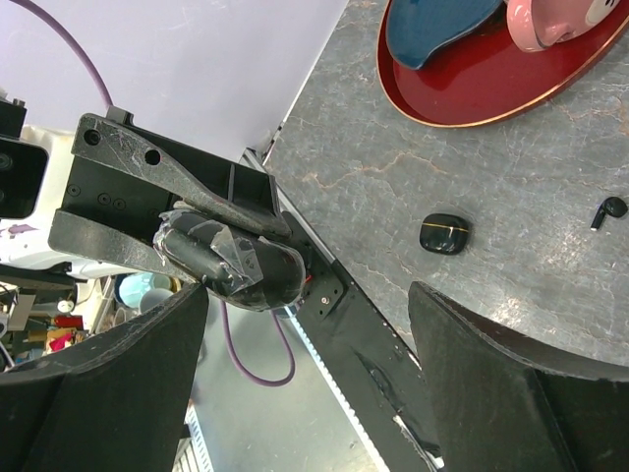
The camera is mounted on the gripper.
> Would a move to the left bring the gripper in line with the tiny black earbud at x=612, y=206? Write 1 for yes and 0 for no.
0
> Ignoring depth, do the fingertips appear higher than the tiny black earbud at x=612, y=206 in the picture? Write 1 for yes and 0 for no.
0.
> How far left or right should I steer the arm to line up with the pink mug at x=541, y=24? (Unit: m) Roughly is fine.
Should be 0.19 m to the right.
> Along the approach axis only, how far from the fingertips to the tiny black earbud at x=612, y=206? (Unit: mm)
Close to 142 mm.
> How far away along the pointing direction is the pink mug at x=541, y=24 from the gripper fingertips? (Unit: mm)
The pink mug at x=541, y=24: 253 mm.
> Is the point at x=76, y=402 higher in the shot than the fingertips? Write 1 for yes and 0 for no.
0.
